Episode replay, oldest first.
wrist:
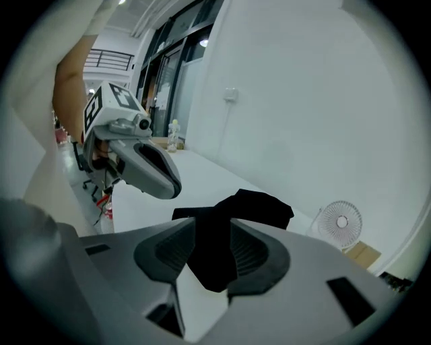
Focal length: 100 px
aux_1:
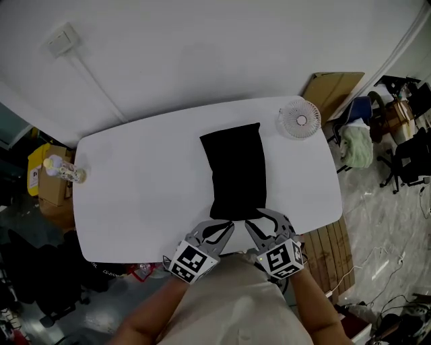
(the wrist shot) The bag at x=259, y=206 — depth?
roughly 31.7 centimeters

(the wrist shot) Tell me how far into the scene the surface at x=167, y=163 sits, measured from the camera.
roughly 14.9 centimeters

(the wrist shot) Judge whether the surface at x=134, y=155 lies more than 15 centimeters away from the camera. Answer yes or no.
no

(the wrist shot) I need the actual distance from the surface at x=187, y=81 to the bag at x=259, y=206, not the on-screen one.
roughly 189.7 centimeters

